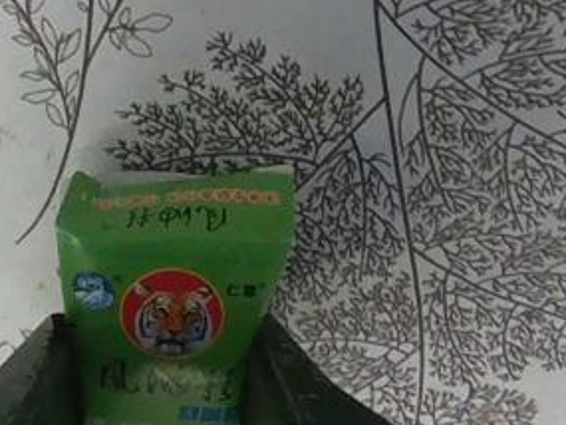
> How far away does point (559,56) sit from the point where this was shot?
0.136 meters.
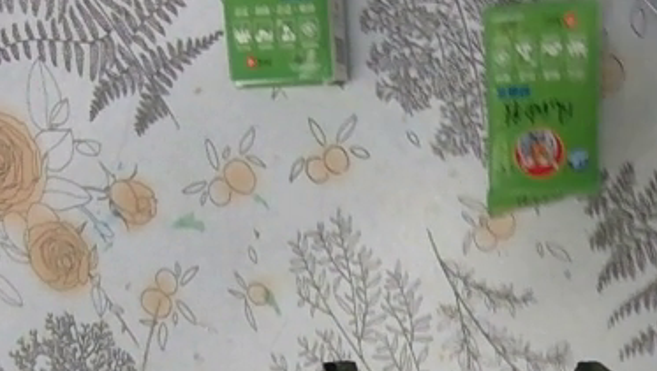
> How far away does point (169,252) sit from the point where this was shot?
0.298 meters.
